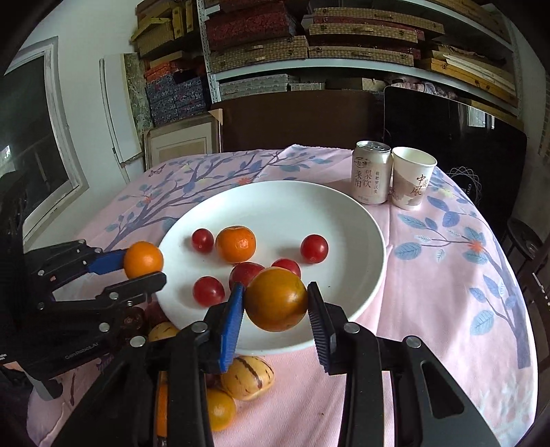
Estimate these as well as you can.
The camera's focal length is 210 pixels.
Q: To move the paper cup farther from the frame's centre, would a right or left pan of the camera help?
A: left
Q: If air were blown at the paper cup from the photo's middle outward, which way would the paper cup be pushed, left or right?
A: right
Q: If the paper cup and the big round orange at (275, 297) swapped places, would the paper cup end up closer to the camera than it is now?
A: yes
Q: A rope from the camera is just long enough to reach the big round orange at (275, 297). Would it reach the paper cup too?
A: no
